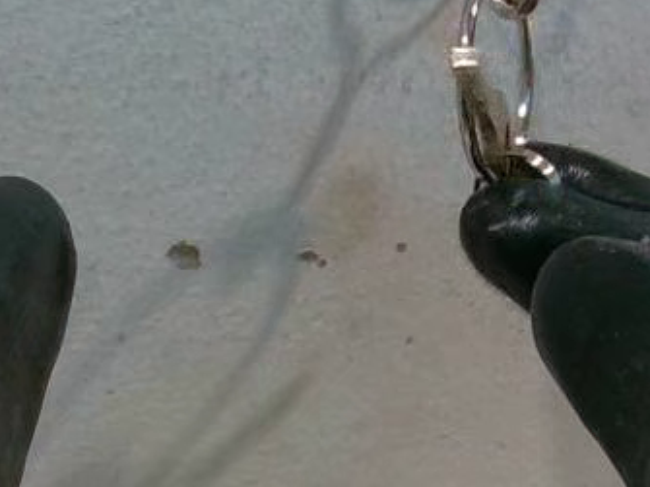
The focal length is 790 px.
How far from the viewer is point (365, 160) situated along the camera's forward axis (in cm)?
19.8

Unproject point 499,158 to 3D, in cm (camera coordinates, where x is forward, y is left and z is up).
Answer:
(14.5, -3.1, 1.6)

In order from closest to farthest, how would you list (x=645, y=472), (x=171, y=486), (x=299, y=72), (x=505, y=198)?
(x=645, y=472) → (x=505, y=198) → (x=299, y=72) → (x=171, y=486)

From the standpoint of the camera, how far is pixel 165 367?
199mm

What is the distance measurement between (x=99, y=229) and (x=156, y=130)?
0.03 m

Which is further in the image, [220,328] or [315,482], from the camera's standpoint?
[315,482]

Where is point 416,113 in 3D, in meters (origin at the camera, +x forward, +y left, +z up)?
(0.198, -0.022, 0.033)

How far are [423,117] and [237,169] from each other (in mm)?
51

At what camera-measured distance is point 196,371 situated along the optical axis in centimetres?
20.4

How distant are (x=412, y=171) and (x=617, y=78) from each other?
69 millimetres

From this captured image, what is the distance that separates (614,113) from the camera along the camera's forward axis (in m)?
0.23

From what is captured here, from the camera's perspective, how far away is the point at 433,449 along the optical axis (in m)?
0.27

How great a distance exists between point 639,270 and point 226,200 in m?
0.11

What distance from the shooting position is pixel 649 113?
23.9 cm

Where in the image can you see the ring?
(501, 72)

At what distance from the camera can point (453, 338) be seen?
245 mm

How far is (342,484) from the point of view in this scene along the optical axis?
25.3cm

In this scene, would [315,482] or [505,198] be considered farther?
[315,482]
